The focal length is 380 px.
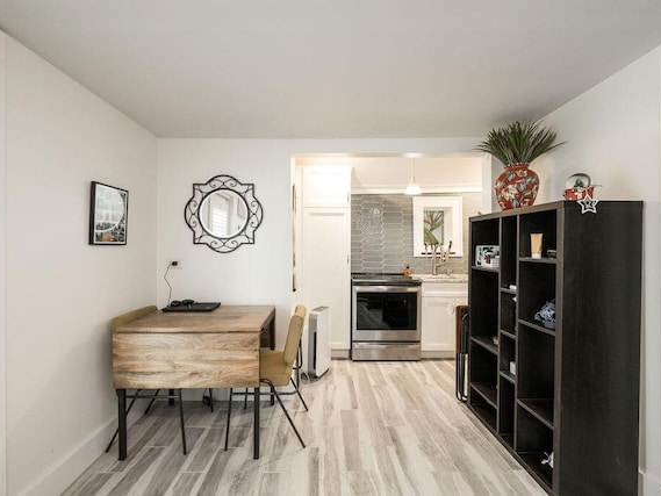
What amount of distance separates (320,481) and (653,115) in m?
2.71

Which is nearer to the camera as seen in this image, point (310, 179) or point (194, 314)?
point (194, 314)

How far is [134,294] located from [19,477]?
4.70ft

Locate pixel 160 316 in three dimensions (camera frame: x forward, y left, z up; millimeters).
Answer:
(2933, 1307, -527)

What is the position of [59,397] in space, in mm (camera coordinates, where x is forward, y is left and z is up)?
(2184, 1560, -863)

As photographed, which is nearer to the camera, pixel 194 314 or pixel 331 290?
pixel 194 314

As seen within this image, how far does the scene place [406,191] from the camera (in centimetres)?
481

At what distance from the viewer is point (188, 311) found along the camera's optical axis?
10.2ft

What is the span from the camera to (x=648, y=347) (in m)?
2.05

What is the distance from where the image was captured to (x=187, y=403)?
3.44 meters

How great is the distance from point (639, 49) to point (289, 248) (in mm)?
2696

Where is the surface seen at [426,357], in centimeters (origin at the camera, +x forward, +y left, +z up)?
(474, -118, -134)

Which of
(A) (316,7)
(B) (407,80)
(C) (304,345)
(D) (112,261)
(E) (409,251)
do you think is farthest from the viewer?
(E) (409,251)

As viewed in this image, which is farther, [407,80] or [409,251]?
[409,251]

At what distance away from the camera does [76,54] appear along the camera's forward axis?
6.47ft

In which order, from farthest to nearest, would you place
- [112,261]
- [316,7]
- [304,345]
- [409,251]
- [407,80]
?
[409,251] → [304,345] → [112,261] → [407,80] → [316,7]

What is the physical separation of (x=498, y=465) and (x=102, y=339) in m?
2.76

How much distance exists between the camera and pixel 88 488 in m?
2.19

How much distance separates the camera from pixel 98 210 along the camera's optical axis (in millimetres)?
2524

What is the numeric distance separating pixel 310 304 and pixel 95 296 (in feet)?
8.29

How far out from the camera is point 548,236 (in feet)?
8.62

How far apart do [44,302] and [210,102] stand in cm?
160

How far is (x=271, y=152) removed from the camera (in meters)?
3.57
